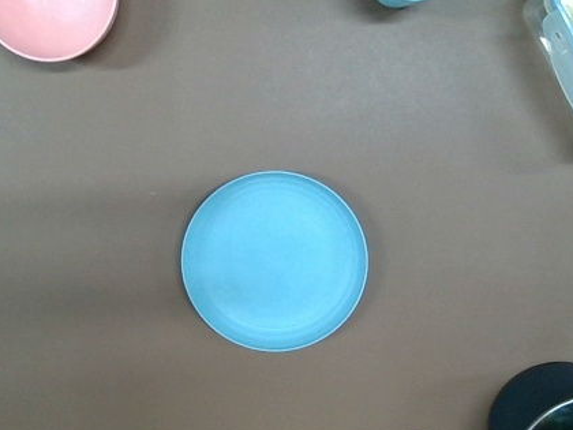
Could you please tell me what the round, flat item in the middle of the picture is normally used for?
It is normally used for serving or holding food.
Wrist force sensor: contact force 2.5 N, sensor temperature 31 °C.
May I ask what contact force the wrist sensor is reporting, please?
2.5 N.
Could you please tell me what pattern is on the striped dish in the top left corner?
It isn't striped; it's plain pink.
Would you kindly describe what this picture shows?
A round blue plate lies on a plain grey-brown surface, with a pink dish, a small blue item, a clear container and a dark round object partly visible around the edges.
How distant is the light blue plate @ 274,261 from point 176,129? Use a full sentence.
Going straight from point 176,129 to the light blue plate @ 274,261 covers 17.6 centimeters.
